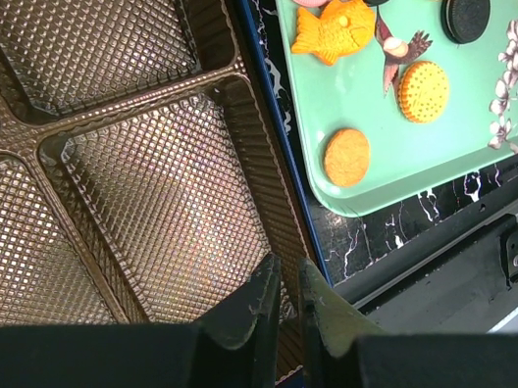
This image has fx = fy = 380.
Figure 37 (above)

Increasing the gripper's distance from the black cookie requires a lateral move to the left.
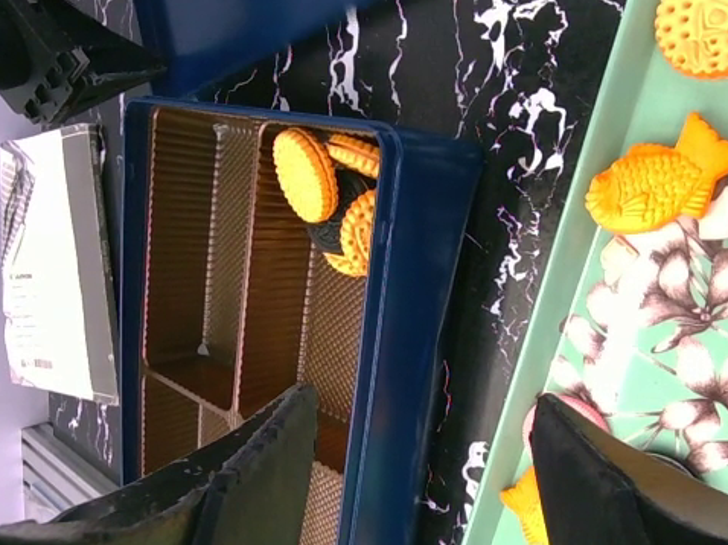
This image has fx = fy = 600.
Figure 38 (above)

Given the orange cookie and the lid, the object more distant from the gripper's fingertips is the lid.
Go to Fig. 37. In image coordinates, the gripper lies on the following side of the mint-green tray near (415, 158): left.
